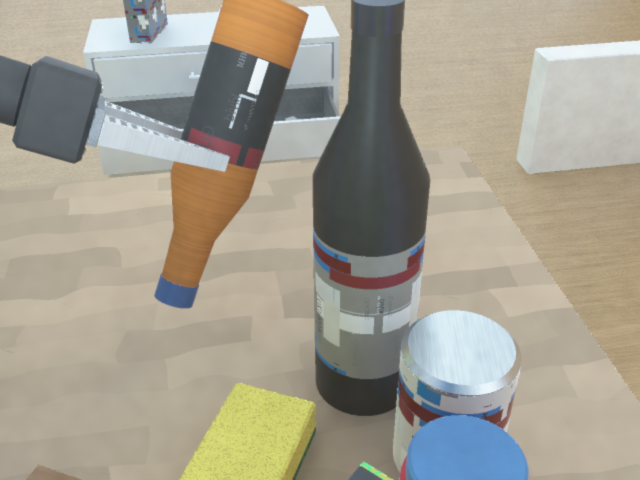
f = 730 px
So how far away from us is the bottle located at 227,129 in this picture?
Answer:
49.9 centimeters
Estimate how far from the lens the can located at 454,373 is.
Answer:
43.1 centimeters
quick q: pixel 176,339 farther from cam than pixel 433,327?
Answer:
Yes
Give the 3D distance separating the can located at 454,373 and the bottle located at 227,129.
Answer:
22.2 centimeters
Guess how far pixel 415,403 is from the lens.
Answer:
44.7 centimeters
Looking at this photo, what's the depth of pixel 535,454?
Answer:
51.7 centimeters
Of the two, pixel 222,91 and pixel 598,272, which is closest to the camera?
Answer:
Pixel 222,91
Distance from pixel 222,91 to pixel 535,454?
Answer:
33.6 centimeters
